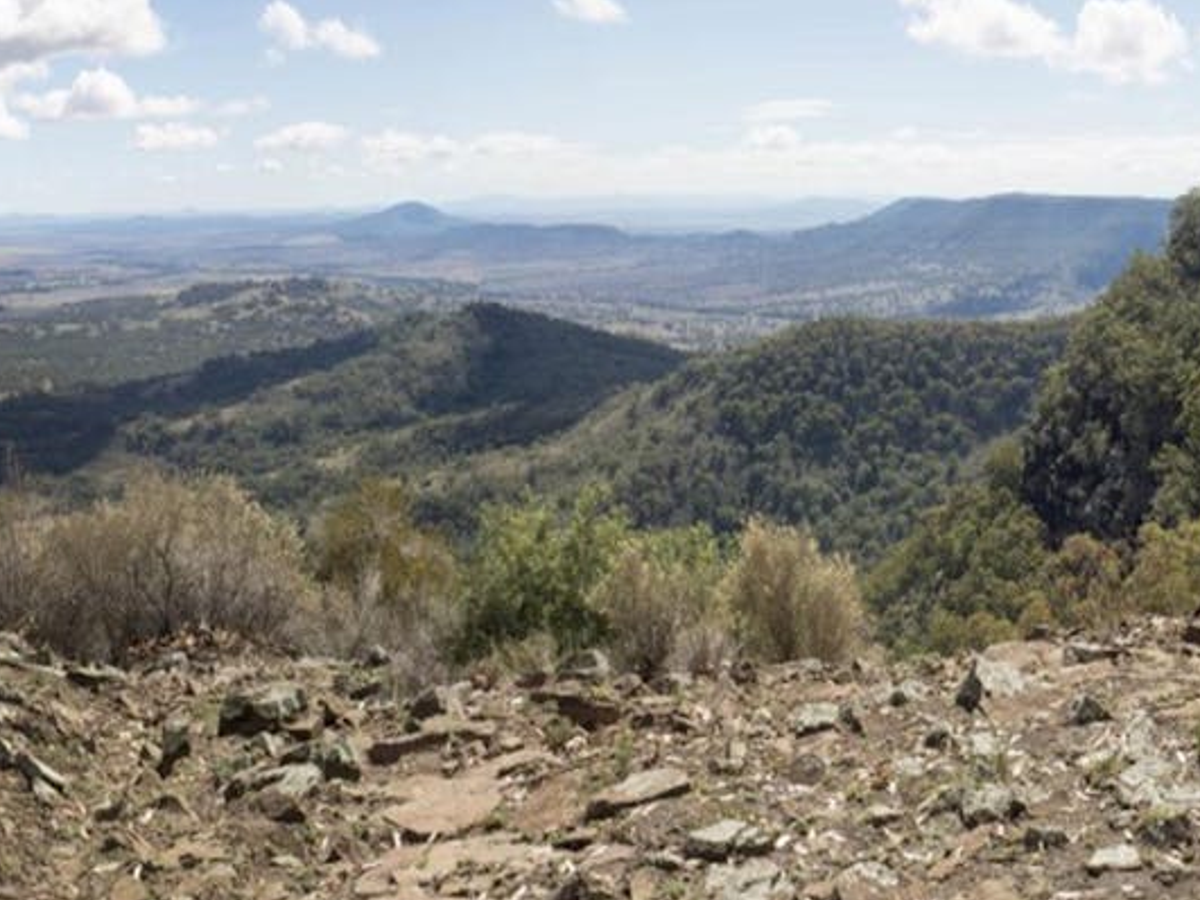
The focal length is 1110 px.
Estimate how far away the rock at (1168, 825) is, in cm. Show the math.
Edge pixels: (1135, 828), (1195, 828)
Real size ≈ 35.3 cm
Size in pixels = 1195 − 1135 = 60 px
Distance = focal length × real size / size in pixels = 1110 × 35.3 / 60 = 653.0 cm
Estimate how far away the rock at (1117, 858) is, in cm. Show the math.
Edge pixels: (1084, 862), (1142, 857)
Real size ≈ 32.6 cm
Size in pixels = √((1142 − 1084)² + (862 − 857)²) = 58 px
Distance = focal length × real size / size in pixels = 1110 × 32.6 / 58 = 623.9 cm
